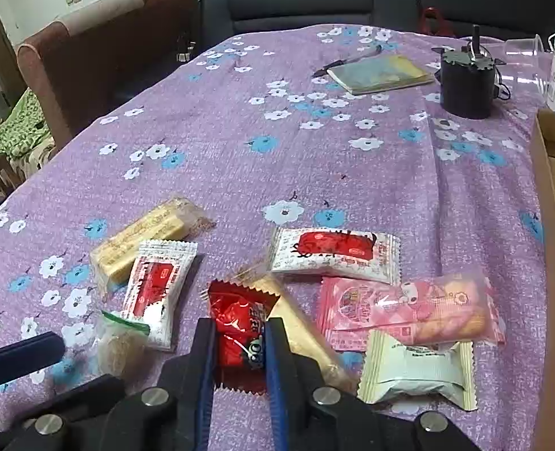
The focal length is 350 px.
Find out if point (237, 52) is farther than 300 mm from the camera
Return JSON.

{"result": true}

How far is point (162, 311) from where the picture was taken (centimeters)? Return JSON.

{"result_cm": 18.0}

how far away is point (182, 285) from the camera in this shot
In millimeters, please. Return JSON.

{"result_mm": 200}

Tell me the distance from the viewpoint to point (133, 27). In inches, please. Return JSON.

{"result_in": 49.0}

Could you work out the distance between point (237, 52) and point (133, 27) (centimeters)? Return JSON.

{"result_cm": 105.8}

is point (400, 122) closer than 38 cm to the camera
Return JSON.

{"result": true}

